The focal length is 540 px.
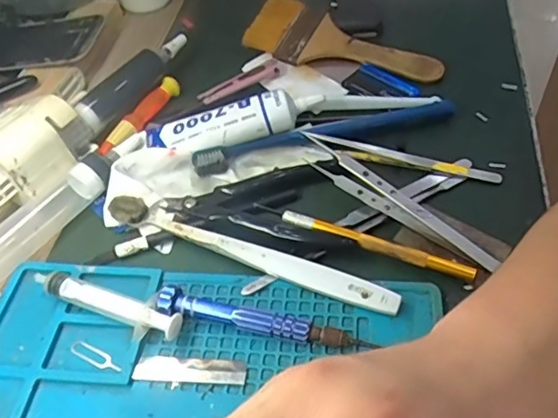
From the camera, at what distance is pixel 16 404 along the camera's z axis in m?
0.27

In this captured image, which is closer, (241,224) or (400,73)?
(241,224)

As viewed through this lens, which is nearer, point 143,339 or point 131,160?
point 143,339

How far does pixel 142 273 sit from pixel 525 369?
217 millimetres

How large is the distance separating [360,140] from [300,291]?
4.75 inches

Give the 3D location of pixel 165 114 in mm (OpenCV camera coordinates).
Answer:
(-88, -73, 420)

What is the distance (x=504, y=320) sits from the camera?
19.3 cm

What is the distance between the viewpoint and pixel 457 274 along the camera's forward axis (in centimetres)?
29.7

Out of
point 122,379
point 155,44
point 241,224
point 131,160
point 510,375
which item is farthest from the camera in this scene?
point 155,44

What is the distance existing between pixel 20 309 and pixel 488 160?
304 millimetres

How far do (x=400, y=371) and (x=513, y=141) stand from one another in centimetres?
26.8

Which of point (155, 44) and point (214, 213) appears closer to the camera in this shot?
point (214, 213)

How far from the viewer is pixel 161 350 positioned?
0.29m

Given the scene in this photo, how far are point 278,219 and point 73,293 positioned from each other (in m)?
0.12

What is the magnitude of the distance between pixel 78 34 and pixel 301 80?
0.20 meters

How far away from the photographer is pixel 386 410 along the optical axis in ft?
0.43

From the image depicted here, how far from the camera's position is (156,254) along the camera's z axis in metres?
0.33

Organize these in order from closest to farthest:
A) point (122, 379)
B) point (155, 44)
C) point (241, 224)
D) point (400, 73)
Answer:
point (122, 379), point (241, 224), point (400, 73), point (155, 44)

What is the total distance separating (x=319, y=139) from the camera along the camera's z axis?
1.220ft

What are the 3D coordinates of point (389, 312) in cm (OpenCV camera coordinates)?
(5.9, 5.6, 28.6)

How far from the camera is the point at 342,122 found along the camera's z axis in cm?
38.0

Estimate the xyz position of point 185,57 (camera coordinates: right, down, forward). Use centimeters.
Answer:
(-8.1, -13.1, 46.9)

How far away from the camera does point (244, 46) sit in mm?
457
